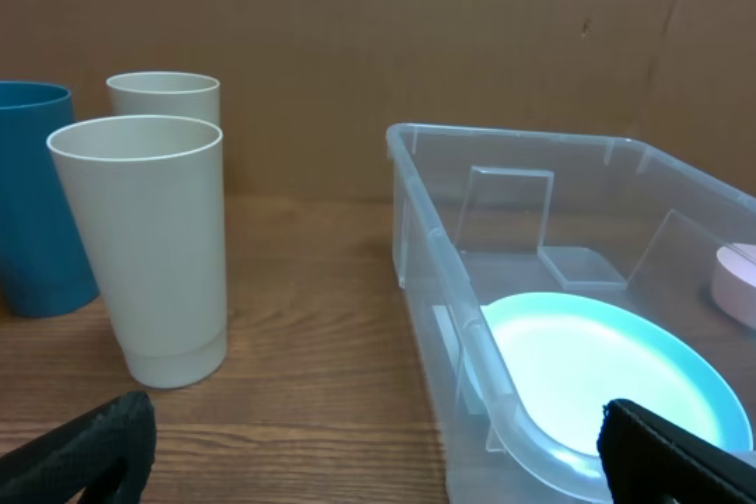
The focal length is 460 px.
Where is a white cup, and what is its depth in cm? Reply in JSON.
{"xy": [137, 161], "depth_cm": 22.3}
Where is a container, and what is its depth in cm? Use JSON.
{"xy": [555, 214], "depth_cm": 50.2}
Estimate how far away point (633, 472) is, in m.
0.08
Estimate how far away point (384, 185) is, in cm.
61.2
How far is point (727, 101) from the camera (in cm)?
58.0
